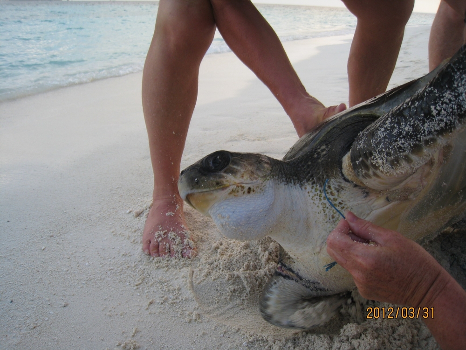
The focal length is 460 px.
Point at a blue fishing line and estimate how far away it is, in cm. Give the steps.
Position in the image: (339, 212)
Endpoints: (327, 178), (332, 266)
Size in pixels = sqrt((332 - 327)**2 + (266 - 178)**2) = 88 px
Physical size ~ 12.5 cm
Depth = focal length * physical size / size in pixels = 460 * 12.5 / 88 = 65.3 cm
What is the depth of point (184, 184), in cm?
64.7
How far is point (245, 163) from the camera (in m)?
0.650
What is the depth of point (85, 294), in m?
0.758
